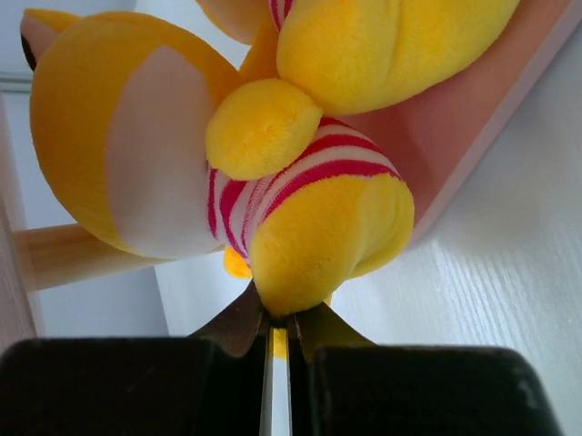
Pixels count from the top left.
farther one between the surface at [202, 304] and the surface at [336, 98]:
The surface at [202, 304].
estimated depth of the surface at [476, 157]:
6.1 inches.
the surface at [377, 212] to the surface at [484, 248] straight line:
3.8 inches.
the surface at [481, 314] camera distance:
6.9 inches.
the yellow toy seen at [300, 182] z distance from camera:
3.8 inches.
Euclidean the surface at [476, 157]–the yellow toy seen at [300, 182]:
3.9 inches.
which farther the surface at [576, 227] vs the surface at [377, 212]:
The surface at [576, 227].
